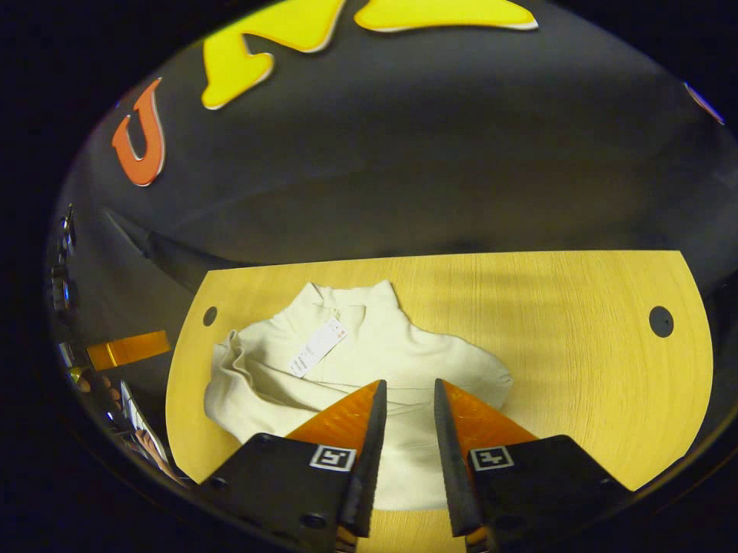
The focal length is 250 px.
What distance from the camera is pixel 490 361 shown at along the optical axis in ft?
0.785

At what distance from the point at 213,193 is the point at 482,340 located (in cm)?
42.4

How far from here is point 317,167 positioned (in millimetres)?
227

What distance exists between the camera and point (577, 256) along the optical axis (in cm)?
28.4

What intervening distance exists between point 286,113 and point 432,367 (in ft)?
1.110

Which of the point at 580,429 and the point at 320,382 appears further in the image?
the point at 320,382

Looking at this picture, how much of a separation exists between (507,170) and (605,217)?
0.155m

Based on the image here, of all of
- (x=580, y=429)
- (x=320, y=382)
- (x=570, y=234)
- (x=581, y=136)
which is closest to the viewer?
(x=581, y=136)

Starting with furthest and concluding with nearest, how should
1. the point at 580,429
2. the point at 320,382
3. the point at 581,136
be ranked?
the point at 320,382 → the point at 580,429 → the point at 581,136

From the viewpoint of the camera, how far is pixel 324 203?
282 millimetres

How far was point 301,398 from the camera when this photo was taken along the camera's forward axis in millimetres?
305

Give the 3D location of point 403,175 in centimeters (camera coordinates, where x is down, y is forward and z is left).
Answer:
(-11.3, 22.1, -3.1)

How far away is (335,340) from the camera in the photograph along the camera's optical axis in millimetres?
337

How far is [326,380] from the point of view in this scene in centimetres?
31.1

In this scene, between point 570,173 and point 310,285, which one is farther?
point 310,285

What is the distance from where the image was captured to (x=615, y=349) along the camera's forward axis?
0.183 metres

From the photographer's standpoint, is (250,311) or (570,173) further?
(250,311)

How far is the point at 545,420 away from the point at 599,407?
79mm

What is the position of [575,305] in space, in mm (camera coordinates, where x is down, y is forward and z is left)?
(44, 246, -278)

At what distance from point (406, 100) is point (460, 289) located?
0.279 metres

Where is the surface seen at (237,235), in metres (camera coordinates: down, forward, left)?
(-0.081, 0.385, 0.233)

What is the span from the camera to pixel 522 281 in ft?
0.986

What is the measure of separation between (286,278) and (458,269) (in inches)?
12.76
